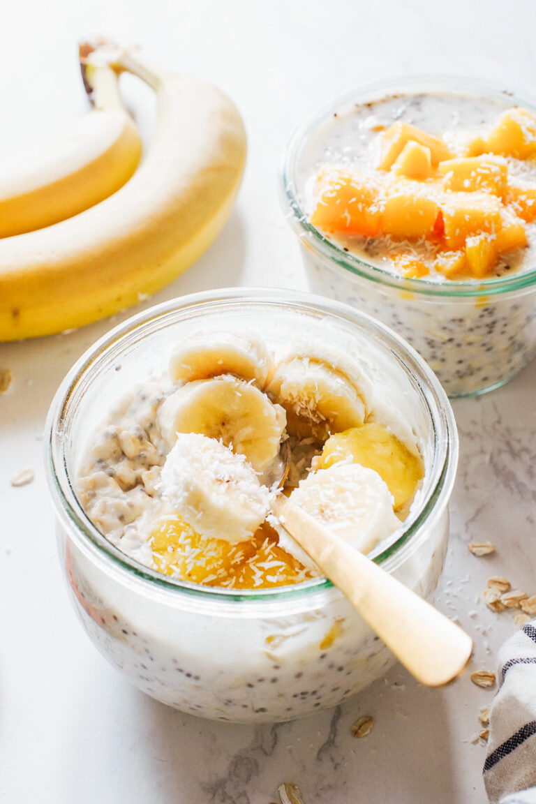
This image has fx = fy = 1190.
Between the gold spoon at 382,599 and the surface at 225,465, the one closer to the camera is the gold spoon at 382,599.
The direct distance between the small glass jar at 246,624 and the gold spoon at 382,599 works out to 39 mm.
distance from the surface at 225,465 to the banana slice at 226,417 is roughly 26 mm
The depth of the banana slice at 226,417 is 338 mm.
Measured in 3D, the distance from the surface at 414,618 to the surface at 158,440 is 107 mm.
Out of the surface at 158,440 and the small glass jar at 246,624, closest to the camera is the small glass jar at 246,624.
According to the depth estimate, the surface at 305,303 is 357 mm from the camera.
